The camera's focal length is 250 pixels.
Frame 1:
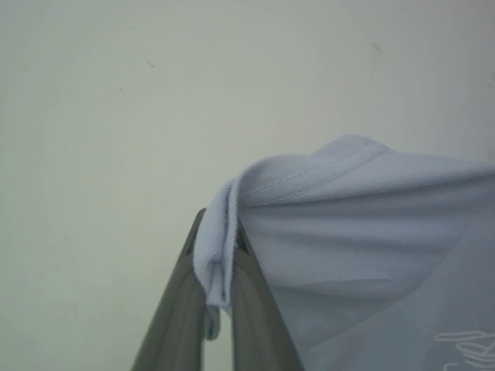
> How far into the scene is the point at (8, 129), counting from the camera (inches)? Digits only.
11.3
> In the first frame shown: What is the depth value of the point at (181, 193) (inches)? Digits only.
11.9
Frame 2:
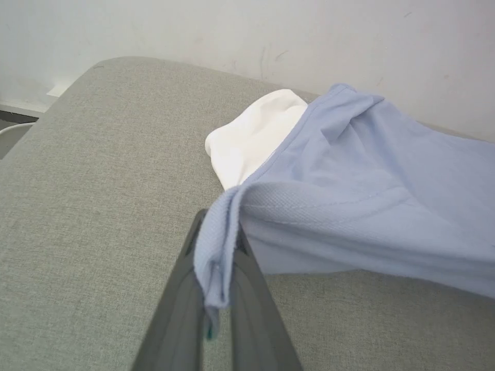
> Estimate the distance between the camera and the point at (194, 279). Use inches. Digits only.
2.7
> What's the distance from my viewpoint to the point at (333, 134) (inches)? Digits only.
12.0
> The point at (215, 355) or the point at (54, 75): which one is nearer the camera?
point at (215, 355)
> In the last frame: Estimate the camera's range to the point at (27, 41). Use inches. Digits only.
22.0
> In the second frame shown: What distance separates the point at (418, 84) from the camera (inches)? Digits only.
22.8
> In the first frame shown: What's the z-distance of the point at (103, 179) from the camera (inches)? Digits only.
11.7
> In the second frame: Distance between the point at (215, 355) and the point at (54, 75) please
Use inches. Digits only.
31.9
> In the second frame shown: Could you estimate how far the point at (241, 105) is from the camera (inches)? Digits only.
14.4
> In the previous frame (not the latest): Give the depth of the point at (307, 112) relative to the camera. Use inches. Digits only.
10.8
